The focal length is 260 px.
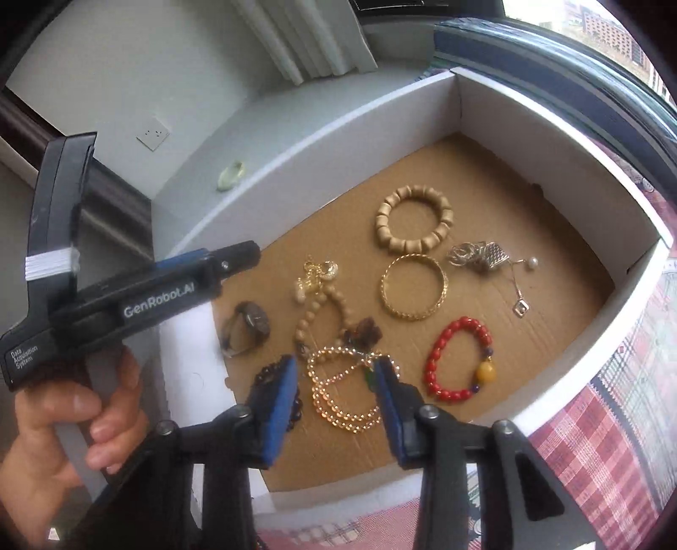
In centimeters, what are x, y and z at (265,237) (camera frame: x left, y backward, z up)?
(8.6, -31.7, 6.9)

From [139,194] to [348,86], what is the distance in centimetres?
71.5

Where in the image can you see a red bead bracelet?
(458, 360)

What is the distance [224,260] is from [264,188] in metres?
0.159

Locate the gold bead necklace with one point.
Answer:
(344, 387)

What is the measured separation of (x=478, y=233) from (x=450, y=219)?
0.104 feet

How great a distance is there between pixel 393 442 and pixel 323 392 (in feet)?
0.560

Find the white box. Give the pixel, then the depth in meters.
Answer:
(338, 127), 0.229 meters

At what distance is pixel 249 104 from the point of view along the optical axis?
63.3cm

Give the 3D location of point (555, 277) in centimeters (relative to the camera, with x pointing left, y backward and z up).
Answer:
(-21.1, -18.1, 1.4)

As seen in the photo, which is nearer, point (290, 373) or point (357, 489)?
point (290, 373)

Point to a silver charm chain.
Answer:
[486,258]

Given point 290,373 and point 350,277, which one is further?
point 350,277

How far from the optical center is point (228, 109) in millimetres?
636

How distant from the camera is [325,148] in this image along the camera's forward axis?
9.66 inches

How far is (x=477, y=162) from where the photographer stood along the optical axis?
25.3cm

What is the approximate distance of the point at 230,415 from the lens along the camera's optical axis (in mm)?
76

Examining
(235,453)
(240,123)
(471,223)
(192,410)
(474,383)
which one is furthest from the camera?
(240,123)

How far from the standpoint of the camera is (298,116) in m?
0.464

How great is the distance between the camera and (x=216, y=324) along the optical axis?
32.7 cm

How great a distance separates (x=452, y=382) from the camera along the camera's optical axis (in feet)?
0.639
